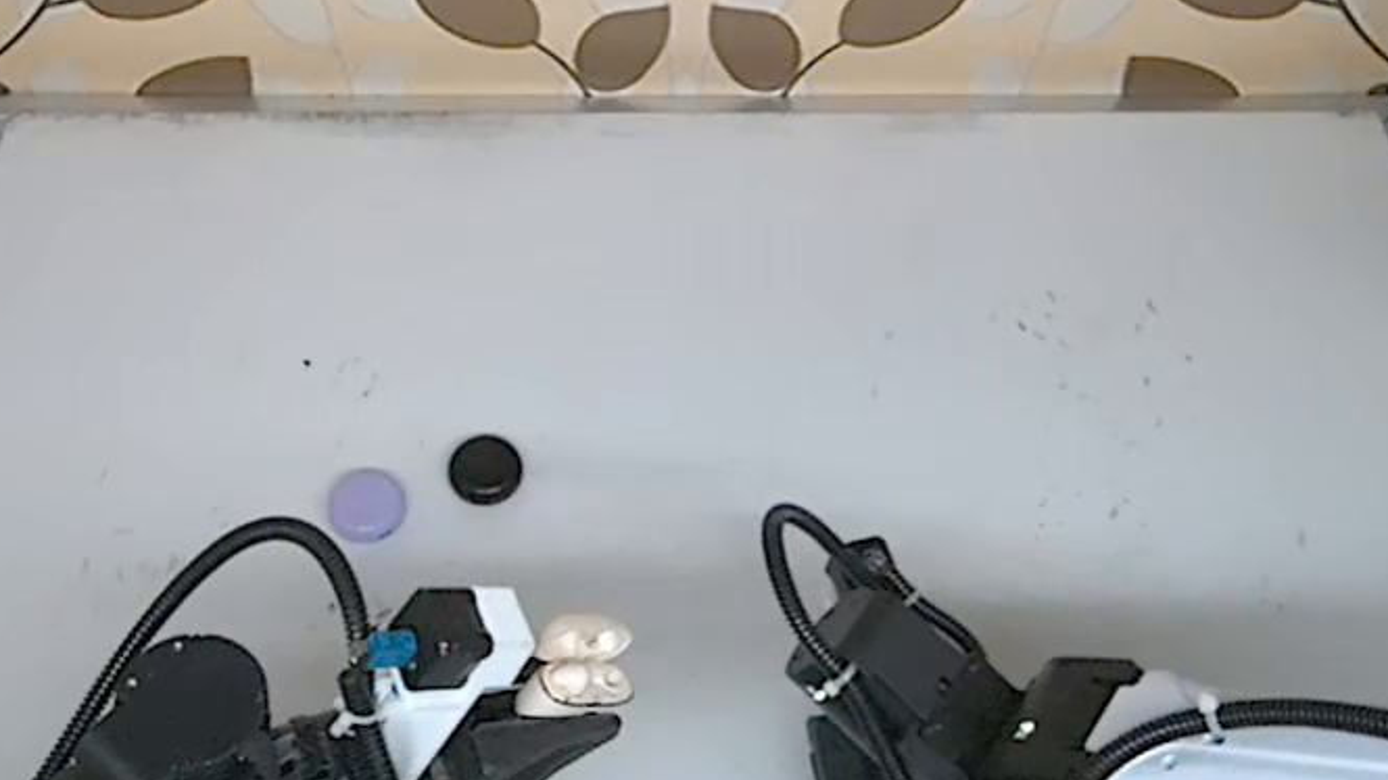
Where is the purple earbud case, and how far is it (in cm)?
(368, 505), 99.1 cm
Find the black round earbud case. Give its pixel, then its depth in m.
(483, 470), 1.003 m
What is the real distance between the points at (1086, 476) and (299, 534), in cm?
60.0
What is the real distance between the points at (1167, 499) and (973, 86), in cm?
39.2
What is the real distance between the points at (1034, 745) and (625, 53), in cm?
70.3
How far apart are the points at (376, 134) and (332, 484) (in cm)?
33.0
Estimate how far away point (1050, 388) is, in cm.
106.0
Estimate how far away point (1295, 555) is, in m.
0.977
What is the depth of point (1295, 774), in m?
0.542
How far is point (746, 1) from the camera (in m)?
1.187
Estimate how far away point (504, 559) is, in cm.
98.0
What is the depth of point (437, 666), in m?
0.664
